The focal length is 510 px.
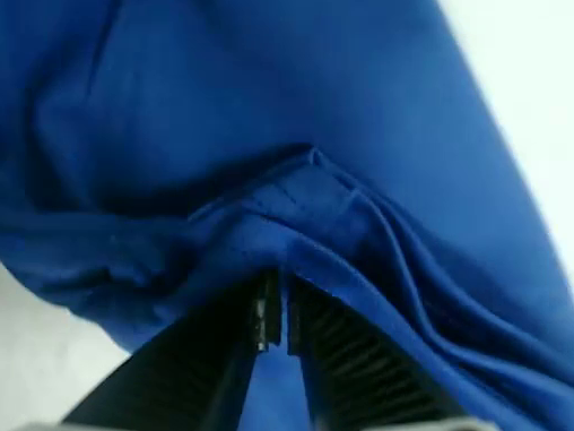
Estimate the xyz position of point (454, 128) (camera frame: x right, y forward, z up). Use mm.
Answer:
(41, 122, 21)

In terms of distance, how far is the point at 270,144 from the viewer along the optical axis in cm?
12.4

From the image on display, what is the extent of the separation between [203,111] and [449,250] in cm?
7.1

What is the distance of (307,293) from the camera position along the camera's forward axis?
0.12 meters

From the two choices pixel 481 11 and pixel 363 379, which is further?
pixel 481 11

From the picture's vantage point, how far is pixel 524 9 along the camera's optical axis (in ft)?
0.38

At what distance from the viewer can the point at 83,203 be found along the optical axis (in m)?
0.13

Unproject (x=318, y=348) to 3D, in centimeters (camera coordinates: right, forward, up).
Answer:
(0.6, 10.3, -2.7)

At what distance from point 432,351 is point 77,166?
0.10 meters

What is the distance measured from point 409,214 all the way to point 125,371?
7.5 cm

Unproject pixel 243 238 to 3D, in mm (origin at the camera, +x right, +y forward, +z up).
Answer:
(-11, 127, -6)

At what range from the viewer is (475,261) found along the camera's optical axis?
0.13 metres

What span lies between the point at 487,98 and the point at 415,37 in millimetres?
24

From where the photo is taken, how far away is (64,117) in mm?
121

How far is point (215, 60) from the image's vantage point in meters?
0.12

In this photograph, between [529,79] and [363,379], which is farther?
[529,79]

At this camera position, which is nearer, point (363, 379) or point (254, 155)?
point (363, 379)

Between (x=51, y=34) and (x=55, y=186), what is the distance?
0.113 ft

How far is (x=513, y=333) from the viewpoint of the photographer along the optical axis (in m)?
0.14

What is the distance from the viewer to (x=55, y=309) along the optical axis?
14.6cm

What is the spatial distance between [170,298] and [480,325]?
0.273 ft
